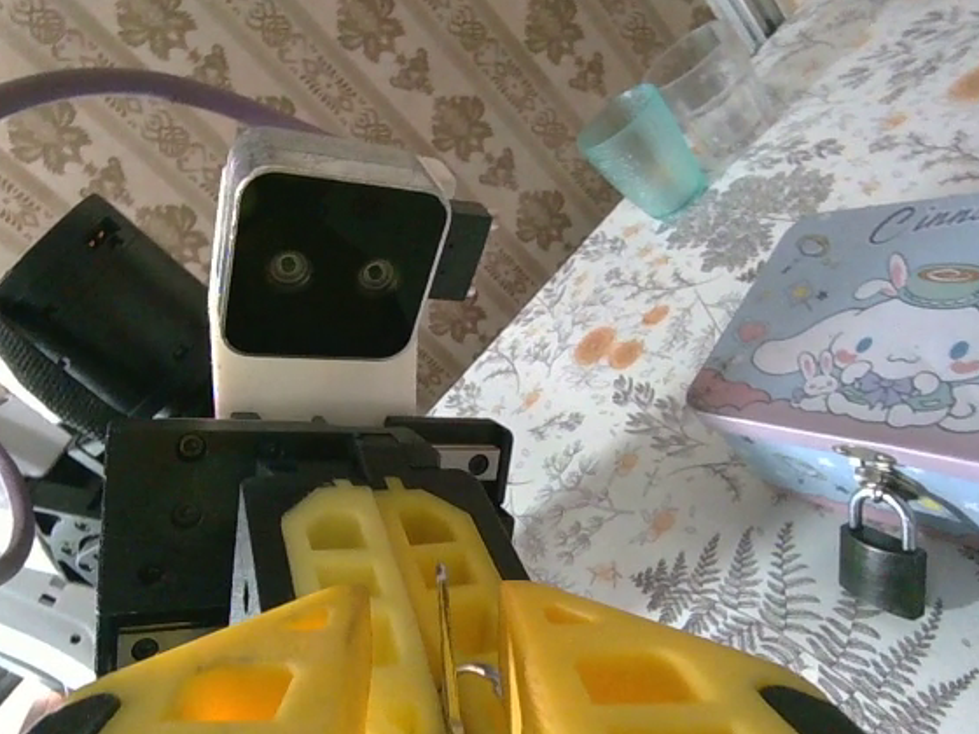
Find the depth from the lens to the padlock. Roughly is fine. 27 cm
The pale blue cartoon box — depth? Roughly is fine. 28 cm
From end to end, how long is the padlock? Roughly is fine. 5 cm
